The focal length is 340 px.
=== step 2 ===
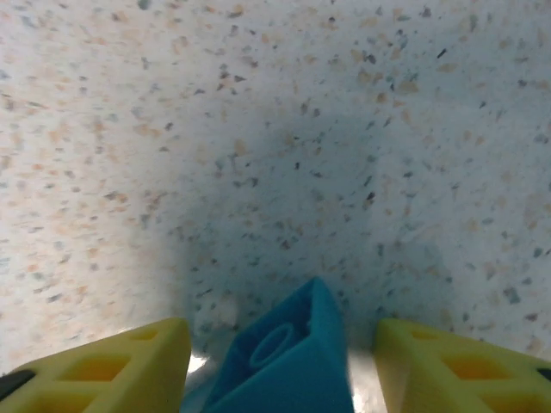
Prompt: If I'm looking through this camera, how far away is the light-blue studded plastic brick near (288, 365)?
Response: 63 mm

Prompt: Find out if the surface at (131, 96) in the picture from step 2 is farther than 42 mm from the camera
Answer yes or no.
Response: yes

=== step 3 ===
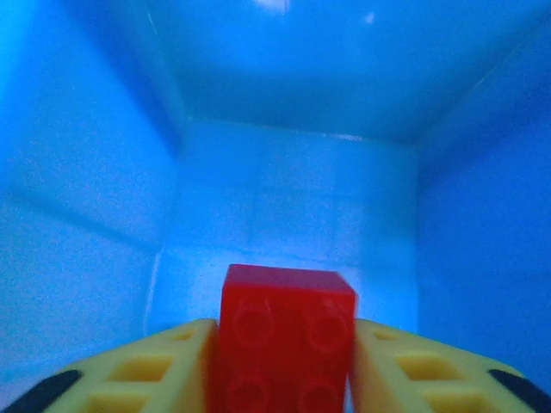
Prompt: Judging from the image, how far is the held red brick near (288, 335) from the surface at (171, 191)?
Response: 109 mm

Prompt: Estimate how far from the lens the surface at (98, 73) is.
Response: 97 mm

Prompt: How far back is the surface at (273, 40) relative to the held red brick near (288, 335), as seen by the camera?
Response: 41 mm

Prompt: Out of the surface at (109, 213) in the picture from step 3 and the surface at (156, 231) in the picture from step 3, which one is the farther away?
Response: the surface at (156, 231) in the picture from step 3

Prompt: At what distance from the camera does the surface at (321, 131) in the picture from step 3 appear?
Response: 176 mm

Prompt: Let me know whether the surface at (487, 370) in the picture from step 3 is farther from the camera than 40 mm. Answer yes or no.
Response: yes

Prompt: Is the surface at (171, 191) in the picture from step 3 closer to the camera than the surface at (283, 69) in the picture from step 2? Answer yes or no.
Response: no

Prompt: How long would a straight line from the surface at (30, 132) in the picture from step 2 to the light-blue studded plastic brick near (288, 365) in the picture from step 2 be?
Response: 95 mm

